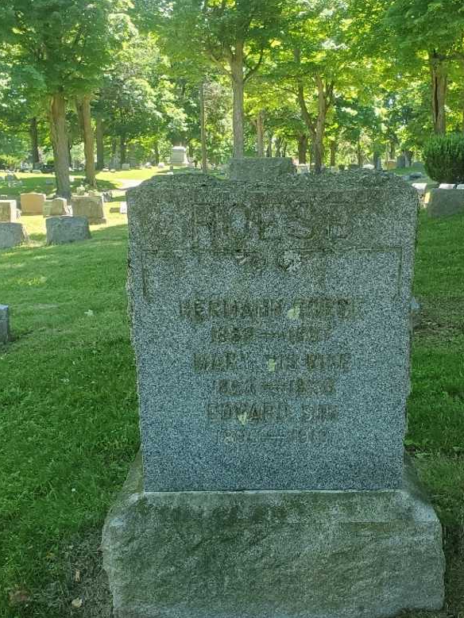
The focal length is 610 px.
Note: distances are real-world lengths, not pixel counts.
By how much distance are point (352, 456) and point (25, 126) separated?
48941 millimetres

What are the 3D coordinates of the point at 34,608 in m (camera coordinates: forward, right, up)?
(2.93, -0.95, -1.44)

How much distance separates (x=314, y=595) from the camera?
110 inches

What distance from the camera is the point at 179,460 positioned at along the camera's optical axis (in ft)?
9.34

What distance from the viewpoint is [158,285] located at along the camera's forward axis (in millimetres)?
2635

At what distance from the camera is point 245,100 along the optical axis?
3457 cm

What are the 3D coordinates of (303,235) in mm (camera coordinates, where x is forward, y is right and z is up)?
(2565, 303, 309)

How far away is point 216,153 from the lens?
61582 mm

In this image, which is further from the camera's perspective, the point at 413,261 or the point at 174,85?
the point at 174,85

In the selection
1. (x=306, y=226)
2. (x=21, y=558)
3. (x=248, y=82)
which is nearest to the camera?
(x=306, y=226)

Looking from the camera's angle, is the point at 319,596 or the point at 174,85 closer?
the point at 319,596

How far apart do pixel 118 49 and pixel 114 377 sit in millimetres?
24668

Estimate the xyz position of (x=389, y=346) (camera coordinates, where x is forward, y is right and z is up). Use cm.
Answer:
(267, 70, -17)

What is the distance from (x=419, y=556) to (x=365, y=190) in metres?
1.68

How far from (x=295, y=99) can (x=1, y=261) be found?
89.7 feet

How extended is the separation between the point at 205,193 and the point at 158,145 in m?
61.1

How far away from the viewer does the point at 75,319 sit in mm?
7960

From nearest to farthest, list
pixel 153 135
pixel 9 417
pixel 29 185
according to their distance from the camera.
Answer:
1. pixel 9 417
2. pixel 29 185
3. pixel 153 135

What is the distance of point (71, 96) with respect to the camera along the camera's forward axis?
27437 millimetres

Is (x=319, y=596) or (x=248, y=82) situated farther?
(x=248, y=82)

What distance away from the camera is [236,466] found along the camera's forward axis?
286cm

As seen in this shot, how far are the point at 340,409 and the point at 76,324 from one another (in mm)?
5502

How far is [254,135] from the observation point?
57588mm
